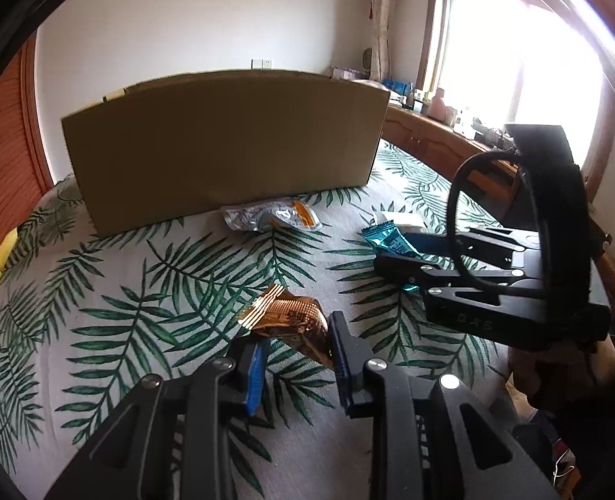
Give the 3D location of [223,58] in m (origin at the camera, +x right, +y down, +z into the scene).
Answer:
(-0.642, -1.496, 1.368)

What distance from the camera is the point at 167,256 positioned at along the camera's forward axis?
17.0cm

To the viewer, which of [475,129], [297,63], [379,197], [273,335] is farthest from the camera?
[297,63]

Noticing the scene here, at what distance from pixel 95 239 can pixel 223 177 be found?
0.476 feet

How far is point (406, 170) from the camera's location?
0.363 meters

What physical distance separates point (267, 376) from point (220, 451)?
0.080 meters

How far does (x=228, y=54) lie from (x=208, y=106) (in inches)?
76.57

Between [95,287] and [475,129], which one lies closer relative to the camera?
[95,287]

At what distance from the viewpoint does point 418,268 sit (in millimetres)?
153

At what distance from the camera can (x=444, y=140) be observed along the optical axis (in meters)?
1.092

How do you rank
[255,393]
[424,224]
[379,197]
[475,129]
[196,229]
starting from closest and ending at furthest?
[255,393]
[196,229]
[424,224]
[379,197]
[475,129]

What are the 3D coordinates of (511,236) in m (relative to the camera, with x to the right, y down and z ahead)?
(0.175, -0.013, 0.154)

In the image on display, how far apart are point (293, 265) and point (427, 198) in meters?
0.228

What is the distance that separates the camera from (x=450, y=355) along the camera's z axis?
13.6cm

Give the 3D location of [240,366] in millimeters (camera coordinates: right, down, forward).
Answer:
(-23, 40, 75)

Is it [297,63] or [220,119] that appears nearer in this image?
[220,119]

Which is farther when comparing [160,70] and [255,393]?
[160,70]

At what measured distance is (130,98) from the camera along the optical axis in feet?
0.364

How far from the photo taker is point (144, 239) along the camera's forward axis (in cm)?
17.9

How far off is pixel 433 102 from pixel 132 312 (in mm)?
1843

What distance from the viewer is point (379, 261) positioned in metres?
0.178

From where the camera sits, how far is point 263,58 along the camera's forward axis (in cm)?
151.1

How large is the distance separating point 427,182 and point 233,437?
1.295 ft
